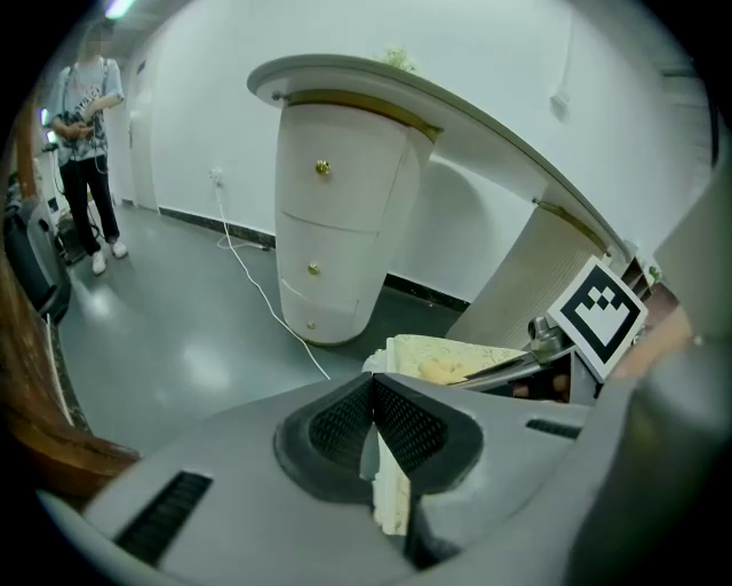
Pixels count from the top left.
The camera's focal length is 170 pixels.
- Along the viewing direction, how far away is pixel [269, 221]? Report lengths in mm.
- approximately 958 mm
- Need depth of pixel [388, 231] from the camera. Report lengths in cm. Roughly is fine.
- approximately 41 cm
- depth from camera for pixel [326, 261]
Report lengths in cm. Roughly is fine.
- approximately 40 cm
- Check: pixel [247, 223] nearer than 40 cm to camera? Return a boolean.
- false
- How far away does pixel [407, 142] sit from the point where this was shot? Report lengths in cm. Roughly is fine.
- approximately 26 cm
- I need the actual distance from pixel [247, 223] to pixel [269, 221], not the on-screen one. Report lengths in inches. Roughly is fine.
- approximately 8 in
